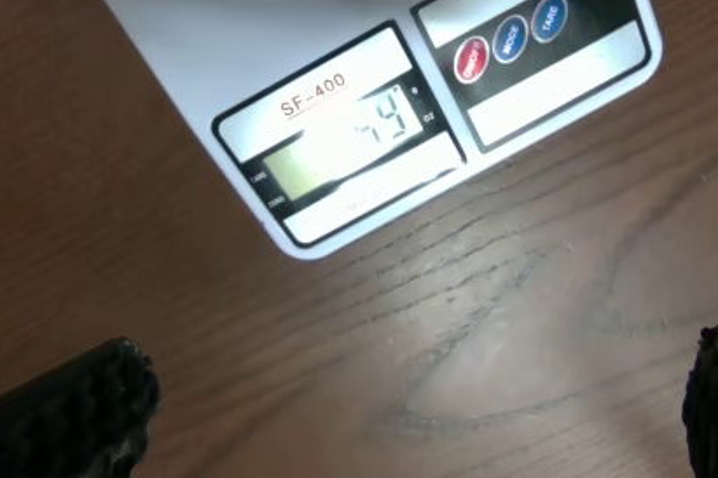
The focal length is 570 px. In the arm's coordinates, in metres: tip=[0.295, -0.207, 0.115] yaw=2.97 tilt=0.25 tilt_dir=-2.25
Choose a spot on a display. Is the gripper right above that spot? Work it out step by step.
Display: at (357, 135)
Where the gripper would land: (385, 202)
Error right in the picture ≈ -0.009 m
Error up in the picture ≈ 0.025 m
Picture right, in the arm's axes = (cos(yaw), sin(yaw)) = (cos(2.97), sin(2.97)) = (-0.985, 0.171)
Picture up, in the arm's axes = (-sin(yaw), cos(yaw)) = (-0.171, -0.985)
Move = error right × picture right + error up × picture up = -0.009 × (-0.985, 0.171) + 0.025 × (-0.171, -0.985) = (0.005, -0.026) m
Goal = tip + move = (0.295, -0.207) + (0.005, -0.026) = (0.300, -0.233) m
Length of the move = √(0.005² + (-0.026)²) = 0.026 m
Lined up (within 0.02 m)? 0.026 ≥ 0.02, so no
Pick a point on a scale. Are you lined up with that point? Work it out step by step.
Scale: at (360, 88)
Where the gripper would land: (385, 202)
Error right in the picture ≈ -0.008 m
Error up in the picture ≈ 0.040 m
Picture right, in the arm's axes = (cos(yaw), sin(yaw)) = (cos(2.97), sin(2.97)) = (-0.985, 0.171)
Picture up, in the arm's axes = (-sin(yaw), cos(yaw)) = (-0.171, -0.985)
Move = error right × picture right + error up × picture up = -0.008 × (-0.985, 0.171) + 0.040 × (-0.171, -0.985) = (0.001, -0.041) m
Goal = tip + move = (0.295, -0.207) + (0.001, -0.041) = (0.296, -0.248) m
Length of the move = √(0.001² + (-0.041)²) = 0.041 m
Lined up (within 0.02 m)? 0.041 ≥ 0.02, so no
